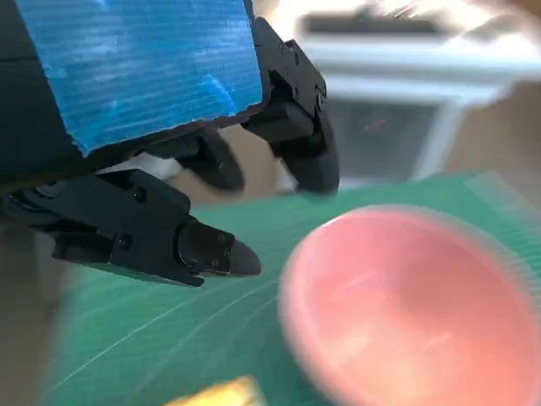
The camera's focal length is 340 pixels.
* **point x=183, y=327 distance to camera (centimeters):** 34
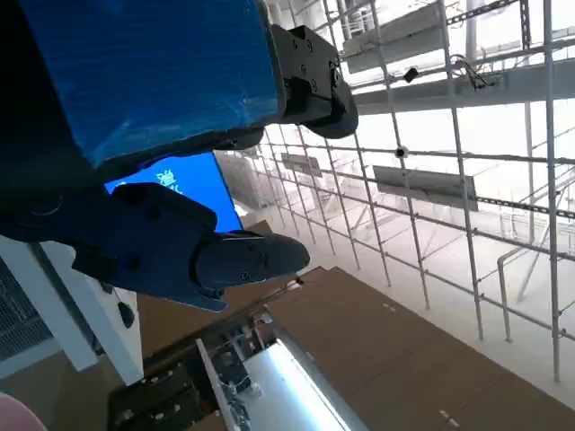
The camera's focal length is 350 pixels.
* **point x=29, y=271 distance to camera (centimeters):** 83
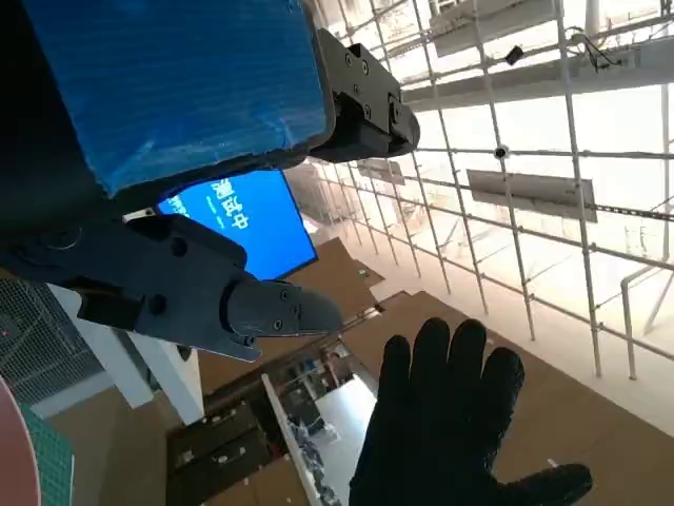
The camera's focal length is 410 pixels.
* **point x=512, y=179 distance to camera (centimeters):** 300
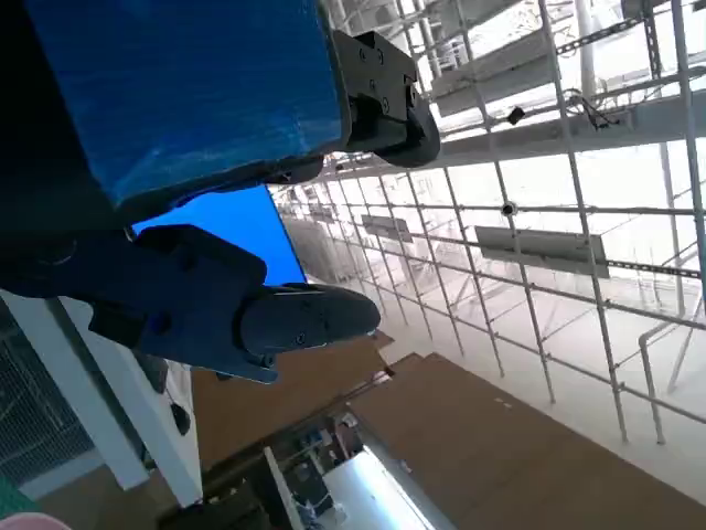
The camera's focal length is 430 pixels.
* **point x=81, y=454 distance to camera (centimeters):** 98
